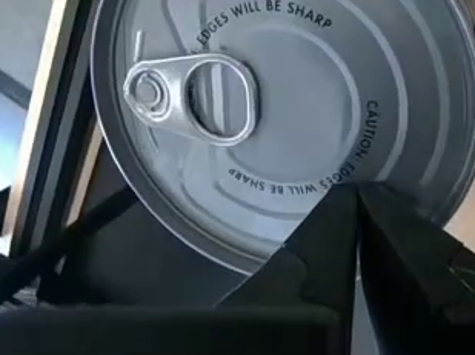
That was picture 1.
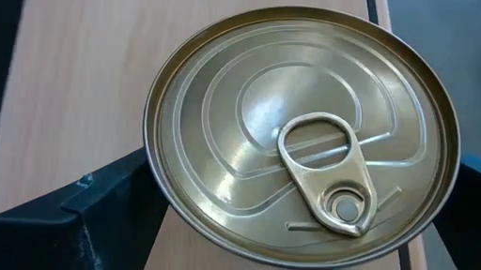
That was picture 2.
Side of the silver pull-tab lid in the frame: right.
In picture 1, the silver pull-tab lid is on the left.
